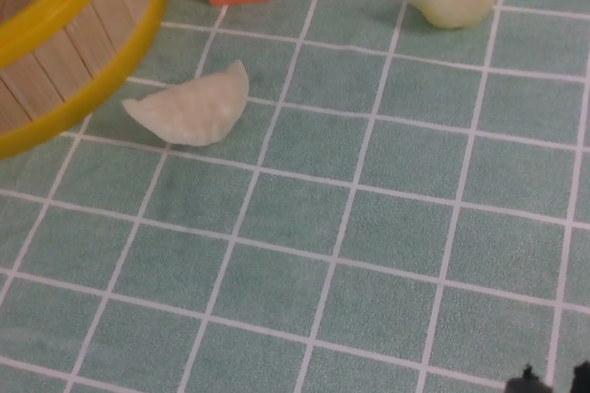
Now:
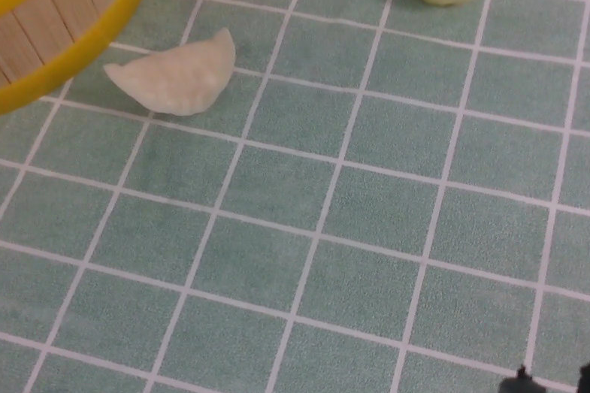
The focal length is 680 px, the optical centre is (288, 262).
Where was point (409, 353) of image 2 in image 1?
[429, 374]
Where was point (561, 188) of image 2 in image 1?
[576, 206]
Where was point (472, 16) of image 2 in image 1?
[480, 38]
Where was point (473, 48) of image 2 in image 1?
[483, 70]
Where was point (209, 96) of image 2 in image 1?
[224, 126]
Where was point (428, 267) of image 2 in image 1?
[446, 288]
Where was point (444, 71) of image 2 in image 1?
[455, 93]
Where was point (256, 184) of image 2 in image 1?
[273, 211]
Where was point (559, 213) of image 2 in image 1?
[575, 231]
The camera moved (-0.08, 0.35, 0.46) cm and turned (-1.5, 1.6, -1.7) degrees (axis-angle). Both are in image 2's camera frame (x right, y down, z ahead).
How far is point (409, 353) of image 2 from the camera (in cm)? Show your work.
In image 1: (429, 374)
Lens distortion: small
With the camera's turn undone = (429, 374) rotated by (1.5, -1.6, 1.7) degrees = (406, 359)
Parallax in y = 359 - 353 = 6 px, too small to triangulate
Estimated depth ≈ 28.2 cm
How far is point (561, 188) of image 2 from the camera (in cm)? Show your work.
In image 1: (576, 206)
Lens distortion: small
With the camera's turn undone = (576, 206) rotated by (1.5, -1.6, 1.7) degrees = (556, 197)
Parallax in y = 197 - 188 = 9 px, too small to triangulate
Estimated depth ≈ 30.6 cm
